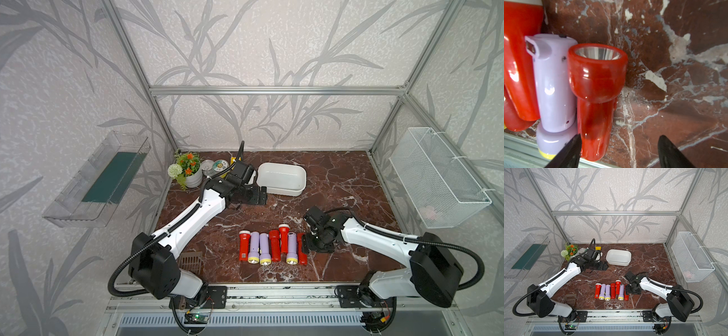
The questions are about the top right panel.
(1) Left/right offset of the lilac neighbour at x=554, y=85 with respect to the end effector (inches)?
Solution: 2 in to the left
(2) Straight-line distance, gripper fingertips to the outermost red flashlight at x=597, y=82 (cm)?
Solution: Approximately 6 cm
